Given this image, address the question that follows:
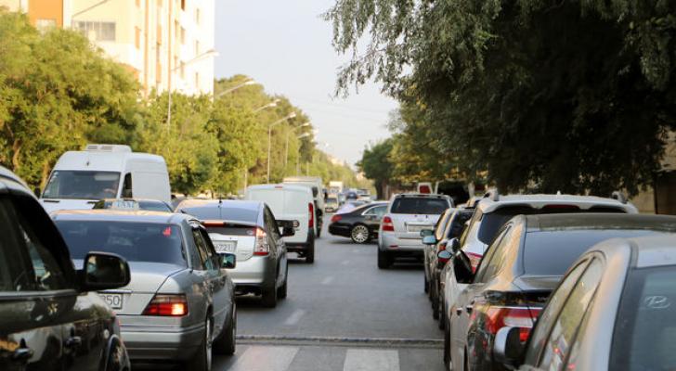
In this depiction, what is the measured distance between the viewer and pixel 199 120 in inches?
2522

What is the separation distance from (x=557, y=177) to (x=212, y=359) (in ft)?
37.8

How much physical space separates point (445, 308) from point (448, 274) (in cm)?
35

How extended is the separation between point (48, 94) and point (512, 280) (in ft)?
117

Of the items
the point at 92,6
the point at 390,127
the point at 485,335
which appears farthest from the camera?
the point at 390,127

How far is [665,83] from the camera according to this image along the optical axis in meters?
14.8

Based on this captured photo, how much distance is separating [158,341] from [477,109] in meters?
13.4

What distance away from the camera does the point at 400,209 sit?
27.1m

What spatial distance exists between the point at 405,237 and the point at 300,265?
2.78 meters

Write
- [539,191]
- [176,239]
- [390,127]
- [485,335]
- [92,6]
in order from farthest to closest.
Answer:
[390,127] → [92,6] → [539,191] → [176,239] → [485,335]

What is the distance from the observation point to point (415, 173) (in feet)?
239

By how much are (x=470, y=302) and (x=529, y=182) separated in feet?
56.8

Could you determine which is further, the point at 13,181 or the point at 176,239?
the point at 176,239

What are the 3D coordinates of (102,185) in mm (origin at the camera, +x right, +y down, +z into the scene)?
(-5971, -12, 28797)

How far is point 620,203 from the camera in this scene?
32.6 feet

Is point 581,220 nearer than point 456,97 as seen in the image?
Yes

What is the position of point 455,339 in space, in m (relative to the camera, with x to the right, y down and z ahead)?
(0.87, 1.14, 8.45)

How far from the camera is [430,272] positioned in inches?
689

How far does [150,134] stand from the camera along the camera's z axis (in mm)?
50438

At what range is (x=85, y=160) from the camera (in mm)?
29078

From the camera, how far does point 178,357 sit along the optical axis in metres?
9.02

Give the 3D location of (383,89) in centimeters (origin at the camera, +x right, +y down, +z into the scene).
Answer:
(68, -146, 1720)

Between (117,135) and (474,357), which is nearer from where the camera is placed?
(474,357)
